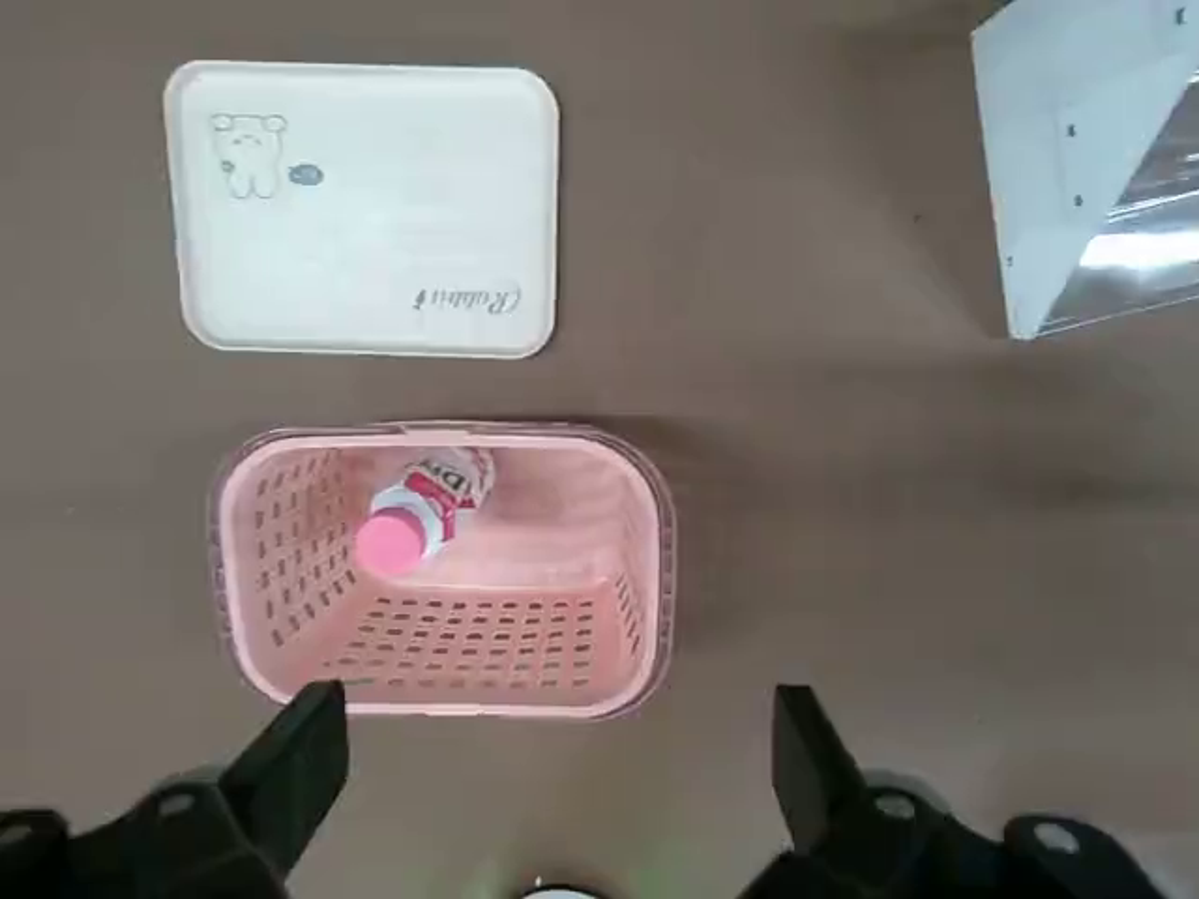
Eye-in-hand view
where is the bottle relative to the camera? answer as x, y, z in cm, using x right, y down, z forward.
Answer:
(-11.3, 3.3, 44.7)
